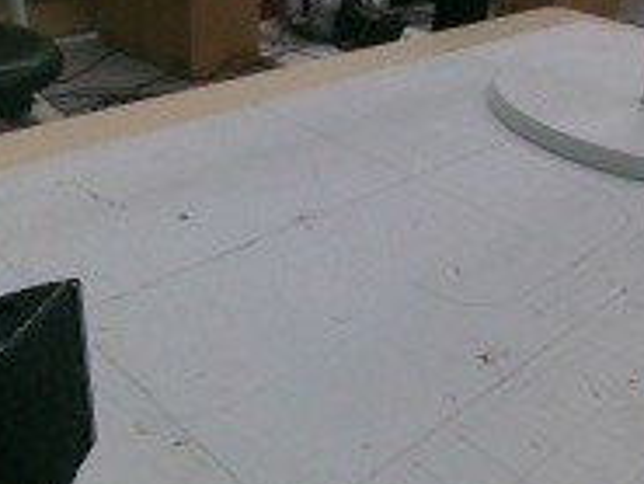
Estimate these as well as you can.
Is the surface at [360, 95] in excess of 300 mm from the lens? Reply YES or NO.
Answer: YES
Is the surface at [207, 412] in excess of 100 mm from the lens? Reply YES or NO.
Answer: YES
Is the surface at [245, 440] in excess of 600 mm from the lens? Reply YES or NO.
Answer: NO
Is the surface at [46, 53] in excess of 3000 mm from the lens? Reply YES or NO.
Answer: NO
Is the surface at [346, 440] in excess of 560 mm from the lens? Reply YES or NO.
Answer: NO
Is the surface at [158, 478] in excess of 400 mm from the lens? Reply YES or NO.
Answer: NO
